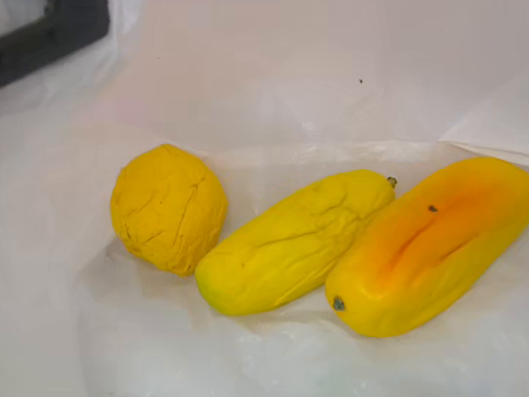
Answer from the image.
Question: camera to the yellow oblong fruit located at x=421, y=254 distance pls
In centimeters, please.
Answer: 23.1 centimeters.

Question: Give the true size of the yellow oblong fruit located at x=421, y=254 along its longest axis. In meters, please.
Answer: Maybe 0.115 meters.

